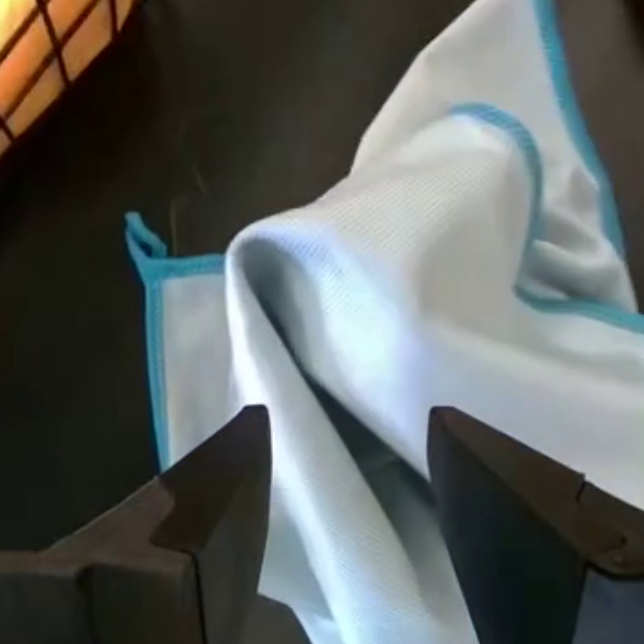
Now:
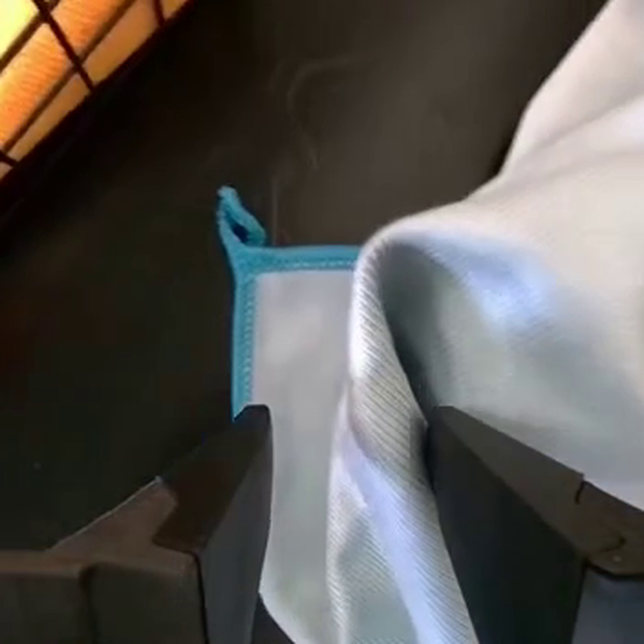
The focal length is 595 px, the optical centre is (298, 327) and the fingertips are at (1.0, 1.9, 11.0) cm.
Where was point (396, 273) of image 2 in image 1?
[255, 262]
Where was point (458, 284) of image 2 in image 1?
[302, 268]
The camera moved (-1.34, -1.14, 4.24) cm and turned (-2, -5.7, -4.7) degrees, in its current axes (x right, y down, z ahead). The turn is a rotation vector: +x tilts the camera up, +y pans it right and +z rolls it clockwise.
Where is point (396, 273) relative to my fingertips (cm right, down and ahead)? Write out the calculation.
In image 1: (255, 262)
Lens distortion: small
Without the rotation = (255, 262) rotated by (2, 5.7, 4.7) degrees = (320, 240)
Disparity in x = 320 - 396 = -76 px
Pixels from centre = 320 - 298 = 22 px
Depth = (focal length · move right - pixels from centre · move ahead) / disparity = (595 · (-1.34) - 22 · 4.24) / (-76) = (-797.3 - 93.28) / (-76) = -890.58 / (-76) = 11.7 cm
Right of the camera = (x - centre x) · depth / focal length = (396 - 298) · 11.7 / 595 = 1.9 cm
Down from the camera = (y - centre y) · depth / focal length = (273 - 327) · 11.7 / 595 = -1.1 cm
From the fingertips = (right, down, depth) - fingertips = (1.9, -1.1, 11.7) - (1.0, 1.9, 11.0) = (0.9, -3.0, 0.7) cm
Would the fingertips close on that exact spot? no
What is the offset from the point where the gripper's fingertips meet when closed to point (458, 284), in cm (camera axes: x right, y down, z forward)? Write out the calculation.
In image 1: (302, 268)
Lens distortion: small
Without the rotation = (302, 268) rotated by (2, 5.7, 4.7) degrees = (367, 250)
Disparity in x = 367 - 458 = -91 px
Pixels from centre = 367 - 298 = 69 px
Depth = (focal length · move right - pixels from centre · move ahead) / disparity = (595 · (-1.34) - 69 · 4.24) / (-91) = (-797.3 - 292.56) / (-91) = -1089.86 / (-91) = 12.0 cm
Right of the camera = (x - centre x) · depth / focal length = (458 - 298) · 12.0 / 595 = 3.2 cm
Down from the camera = (y - centre y) · depth / focal length = (284 - 327) · 12.0 / 595 = -0.9 cm
From the fingertips = (right, down, depth) - fingertips = (3.2, -0.9, 12.0) - (1.0, 1.9, 11.0) = (2.2, -2.8, 1.0) cm
Would the fingertips close on that exact spot? no
